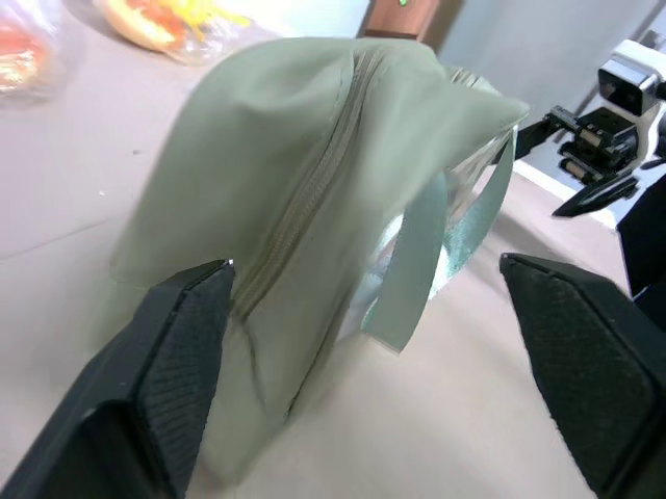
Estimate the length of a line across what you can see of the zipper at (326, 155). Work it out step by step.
Real size ~ 9.4 cm
Edge pixels: (241, 319), (381, 51)
Size in pixels = sqrt((381 - 241)**2 + (319 - 51)**2) = 302 px
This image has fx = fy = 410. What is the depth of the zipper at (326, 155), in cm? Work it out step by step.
Depth = focal length * real size / size in pixels = 410 * 9.4 / 302 = 12.8 cm
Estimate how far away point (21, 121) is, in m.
0.278
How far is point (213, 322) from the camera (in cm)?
8.4
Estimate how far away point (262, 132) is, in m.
0.113
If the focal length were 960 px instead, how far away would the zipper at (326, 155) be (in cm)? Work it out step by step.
Depth = focal length * real size / size in pixels = 960 * 9.4 / 302 = 29.9 cm
